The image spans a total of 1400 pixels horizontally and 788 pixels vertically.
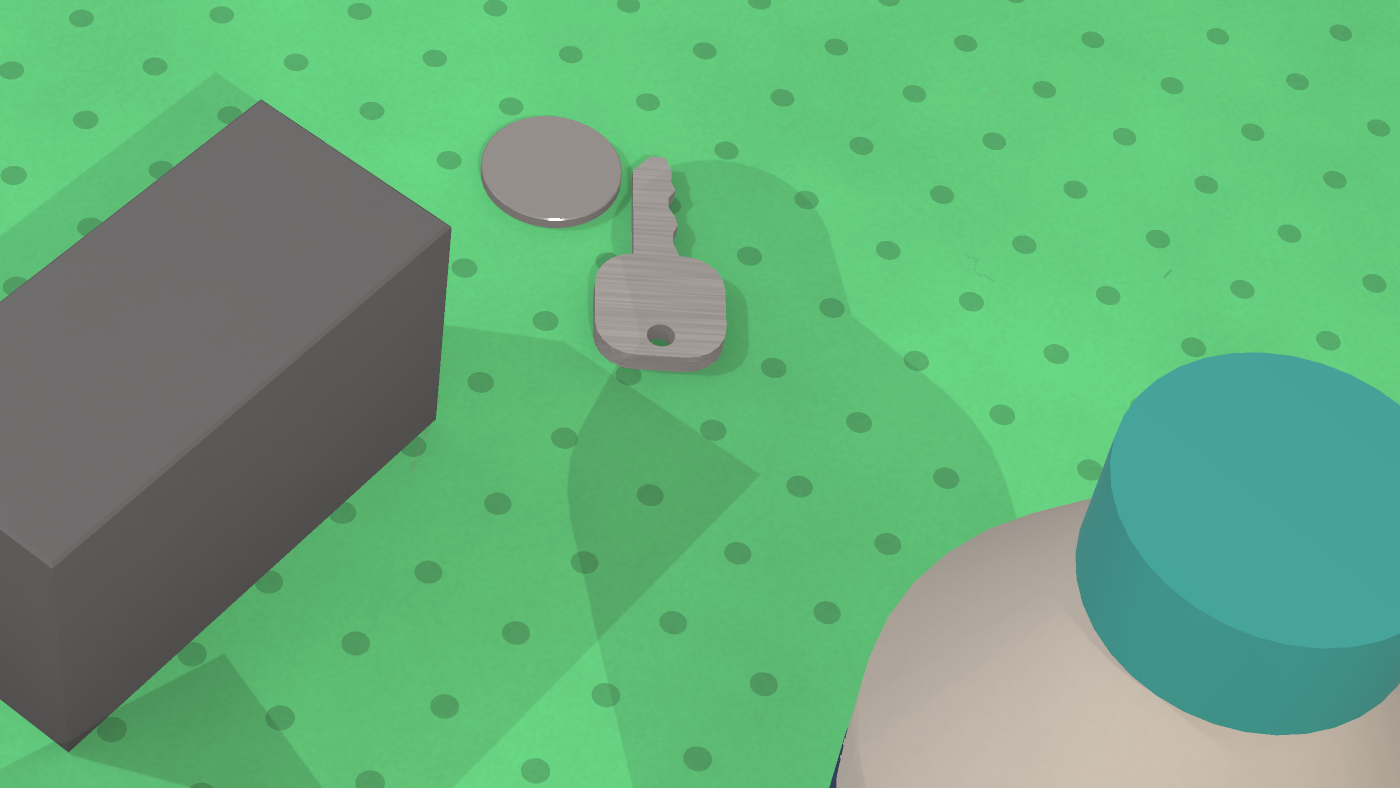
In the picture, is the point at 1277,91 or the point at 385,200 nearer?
the point at 385,200

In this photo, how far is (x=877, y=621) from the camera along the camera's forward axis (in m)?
0.396

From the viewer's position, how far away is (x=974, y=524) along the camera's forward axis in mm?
408

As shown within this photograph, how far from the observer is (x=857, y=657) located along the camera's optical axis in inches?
15.43

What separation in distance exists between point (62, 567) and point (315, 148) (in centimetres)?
7.0

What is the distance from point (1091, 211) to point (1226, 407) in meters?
0.201

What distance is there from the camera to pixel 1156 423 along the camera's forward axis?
0.246 meters

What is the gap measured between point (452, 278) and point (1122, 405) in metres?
0.097

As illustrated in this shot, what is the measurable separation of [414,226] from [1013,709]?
14.2cm

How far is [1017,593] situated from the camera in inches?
10.34

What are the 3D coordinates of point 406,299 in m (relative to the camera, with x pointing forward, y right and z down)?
(0.377, -0.037, -0.012)

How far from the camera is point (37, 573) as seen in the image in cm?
34.1

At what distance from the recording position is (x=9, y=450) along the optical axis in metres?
0.346

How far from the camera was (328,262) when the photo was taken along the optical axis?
1.212 ft

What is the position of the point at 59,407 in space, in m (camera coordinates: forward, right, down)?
(0.351, -0.076, 0.002)

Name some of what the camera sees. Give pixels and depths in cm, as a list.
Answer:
- key (657, 289): 42.3 cm

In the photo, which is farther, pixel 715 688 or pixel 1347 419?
pixel 715 688
